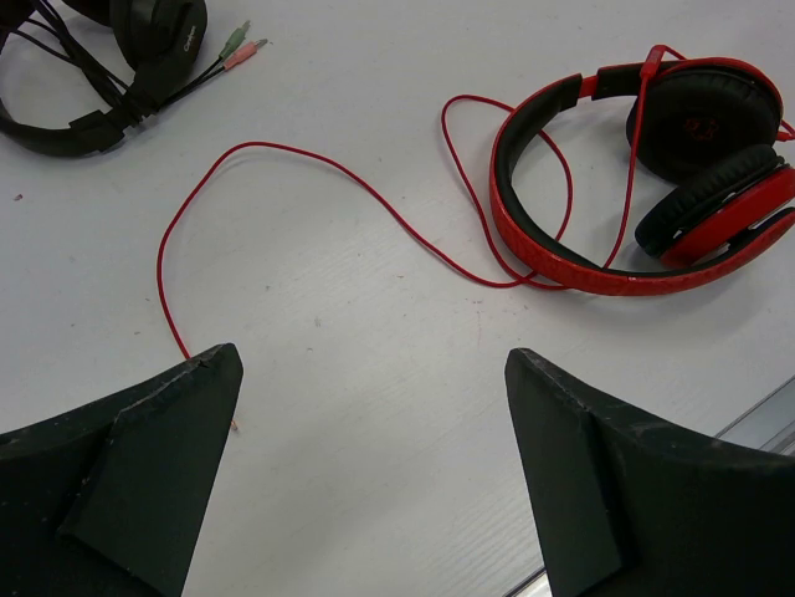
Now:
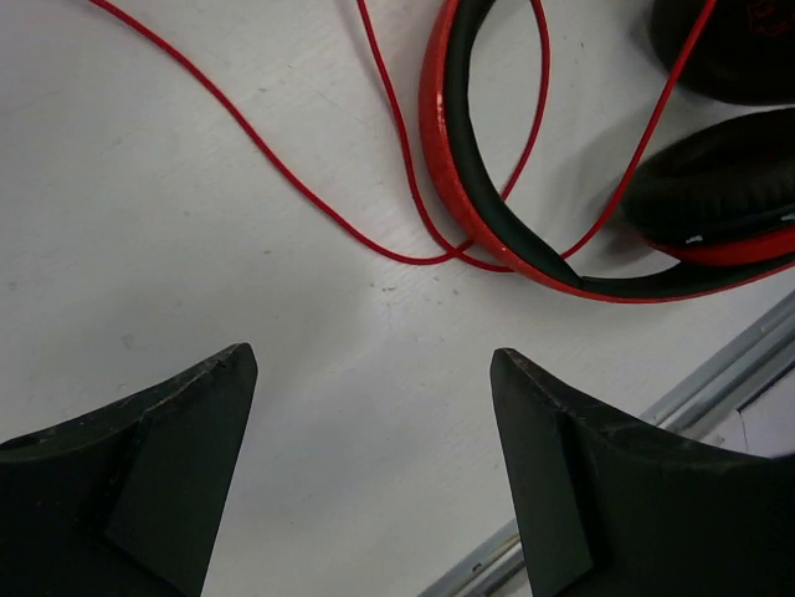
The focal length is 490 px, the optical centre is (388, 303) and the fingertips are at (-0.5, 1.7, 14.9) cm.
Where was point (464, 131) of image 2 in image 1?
[508, 191]
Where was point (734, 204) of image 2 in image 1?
[687, 201]
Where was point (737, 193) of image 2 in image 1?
[686, 195]
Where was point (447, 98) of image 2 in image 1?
[497, 178]
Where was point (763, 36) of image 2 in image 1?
[704, 140]
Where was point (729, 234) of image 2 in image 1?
[693, 220]
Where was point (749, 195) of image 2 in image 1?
[694, 194]
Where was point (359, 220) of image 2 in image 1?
[458, 259]
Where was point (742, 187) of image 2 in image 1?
[688, 191]
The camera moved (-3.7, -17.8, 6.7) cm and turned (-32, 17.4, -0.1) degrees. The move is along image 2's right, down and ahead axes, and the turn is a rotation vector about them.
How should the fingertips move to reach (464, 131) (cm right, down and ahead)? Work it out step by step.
In image 1: (508, 191)
Lens distortion: small
Corrected for the turn = (508, 191) rotated by (32, -17.4, 0.1) degrees = (368, -174)
Shift in y = -174 - 131 = -305 px
Pixels from centre = -174 - 303 = -477 px
Depth = (focal length * move down - pixels from centre * move ahead) / shift = (490 * (-17.8) - (-477) * 6.7) / (-305) = (-8722 - (-3195.9)) / (-305) = -5526.1 / (-305) = 18.1 cm
Right of the camera = (x - centre x) * depth / focal length = (464 - 388) * 18.1 / 490 = 2.8 cm
Down from the camera = (y - centre y) * depth / focal length = (131 - 303) * 18.1 / 490 = -6.4 cm
From the fingertips = (right, down, depth) - fingertips = (2.8, -6.4, 18.1) - (-0.5, 1.7, 14.9) = (3.3, -8.1, 3.2) cm
Between the fingers? no
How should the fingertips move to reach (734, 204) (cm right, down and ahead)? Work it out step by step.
In image 1: (687, 201)
Lens distortion: small
Corrected for the turn = (687, 201) rotated by (32, -17.4, 0.1) degrees = (567, -118)
Shift in y = -118 - 204 = -322 px
Pixels from centre = -118 - 303 = -421 px
Depth = (focal length * move down - pixels from centre * move ahead) / shift = (490 * (-17.8) - (-421) * 6.7) / (-322) = (-8722 - (-2820.7)) / (-322) = -5901.3 / (-322) = 18.3 cm
Right of the camera ~ 13.2 cm
Down from the camera ~ -3.7 cm
From the fingertips = (right, down, depth) - fingertips = (13.2, -3.7, 18.3) - (-0.5, 1.7, 14.9) = (13.7, -5.4, 3.4) cm
Between the fingers? no
